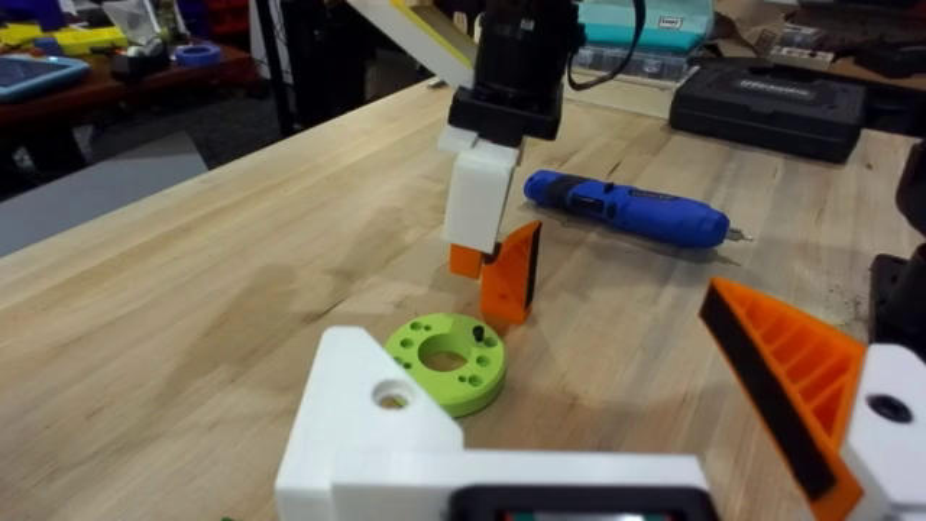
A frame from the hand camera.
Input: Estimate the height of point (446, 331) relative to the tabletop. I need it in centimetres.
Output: 2.2cm
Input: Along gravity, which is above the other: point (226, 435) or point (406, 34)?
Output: Point (406, 34)
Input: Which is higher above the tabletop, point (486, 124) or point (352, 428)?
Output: Point (352, 428)
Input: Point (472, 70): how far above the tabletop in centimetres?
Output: 20.0cm
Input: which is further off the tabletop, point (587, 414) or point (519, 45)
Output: Point (519, 45)
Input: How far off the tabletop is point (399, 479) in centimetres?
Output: 22.8cm
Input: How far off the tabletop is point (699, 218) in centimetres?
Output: 4.0cm
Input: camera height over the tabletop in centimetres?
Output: 28.8cm
